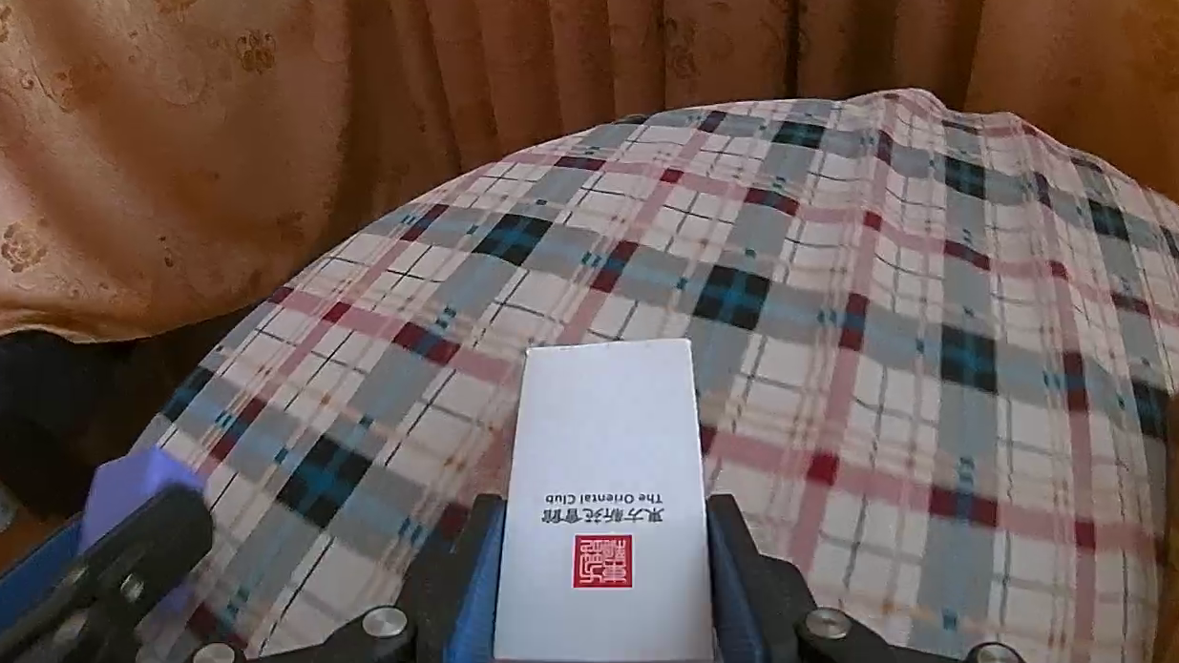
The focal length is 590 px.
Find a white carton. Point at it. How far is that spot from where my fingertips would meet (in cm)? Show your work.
Where the fingertips would meet: pixel (605, 523), depth: about 12.9 cm
White carton: pixel (606, 566), depth: about 10.4 cm
Forward = object depth - fingertip depth = 10.4 - 12.9 = -2.5 cm
Right of the fingertips: about 0.0 cm
Down from the fingertips: about 0.1 cm
Distance = sqrt(forward^2 + right^2 + down^2) = sqrt((-2.5)^2 + 0.0^2 + 0.1^2) = 2.5 cm
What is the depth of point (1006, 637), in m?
0.103
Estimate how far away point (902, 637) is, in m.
0.110
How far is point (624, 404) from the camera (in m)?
0.128
